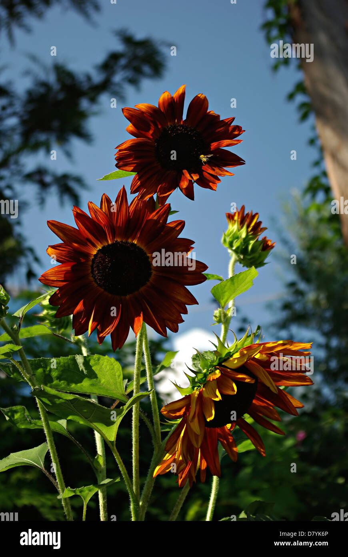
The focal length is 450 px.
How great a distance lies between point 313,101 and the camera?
74.7 inches

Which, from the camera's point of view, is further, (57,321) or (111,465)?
(111,465)

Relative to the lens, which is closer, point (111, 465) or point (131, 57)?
point (111, 465)

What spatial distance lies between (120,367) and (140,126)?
10.3 inches

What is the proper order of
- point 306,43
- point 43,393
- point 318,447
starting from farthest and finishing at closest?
point 306,43 → point 318,447 → point 43,393

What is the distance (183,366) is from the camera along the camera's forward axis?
1490mm

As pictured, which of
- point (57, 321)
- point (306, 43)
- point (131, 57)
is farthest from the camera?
point (131, 57)

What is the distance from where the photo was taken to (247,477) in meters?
1.10

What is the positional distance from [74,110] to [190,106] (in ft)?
9.02

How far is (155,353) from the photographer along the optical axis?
4.36 feet

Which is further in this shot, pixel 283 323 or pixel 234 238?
pixel 283 323

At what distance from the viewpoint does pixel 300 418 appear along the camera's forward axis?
1664 millimetres

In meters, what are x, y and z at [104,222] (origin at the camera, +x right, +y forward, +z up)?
(-0.07, 0.43, 0.05)

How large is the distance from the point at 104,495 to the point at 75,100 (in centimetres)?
303

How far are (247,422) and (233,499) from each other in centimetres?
68

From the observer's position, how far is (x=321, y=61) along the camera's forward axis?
1.87 meters

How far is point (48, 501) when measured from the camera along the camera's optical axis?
34.2 inches

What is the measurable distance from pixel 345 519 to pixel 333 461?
3.31 ft

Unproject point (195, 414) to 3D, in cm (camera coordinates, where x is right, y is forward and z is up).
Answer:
(2, 41, -12)

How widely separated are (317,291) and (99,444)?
3.54m

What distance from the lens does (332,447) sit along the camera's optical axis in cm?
195

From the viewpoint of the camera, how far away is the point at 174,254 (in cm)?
43

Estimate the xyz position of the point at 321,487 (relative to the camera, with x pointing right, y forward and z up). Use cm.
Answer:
(37, 111, -52)
